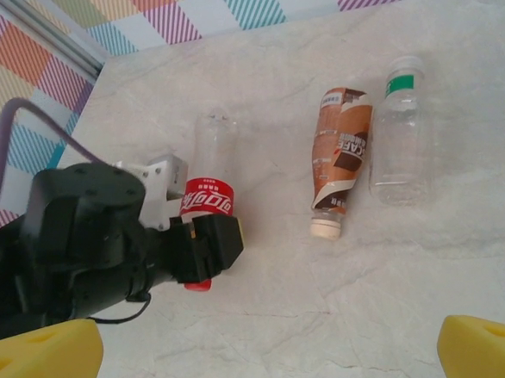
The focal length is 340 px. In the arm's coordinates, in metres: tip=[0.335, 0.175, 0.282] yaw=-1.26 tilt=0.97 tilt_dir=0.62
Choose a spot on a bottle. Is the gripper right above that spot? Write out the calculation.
Bottle: at (400, 180)
Spot straight below the gripper: (387, 356)
Gap right in the picture ≈ 0.040 m
Gap up in the picture ≈ 0.149 m
Picture right, in the arm's axes = (cos(yaw), sin(yaw)) = (cos(-1.26), sin(-1.26)) = (0.306, -0.952)
Picture up, in the arm's axes = (-sin(yaw), cos(yaw)) = (0.952, 0.306)
Move = gap right · picture right + gap up · picture up = 0.040 · (0.306, -0.952) + 0.149 · (0.952, 0.306) = (0.154, 0.008) m
New position = tip + move = (0.335, 0.175) + (0.154, 0.008) = (0.489, 0.183) m
Distance to move = √(0.154² + 0.008²) = 0.154 m
Lined up (within 0.02 m)? 0.154 ≥ 0.02, so no
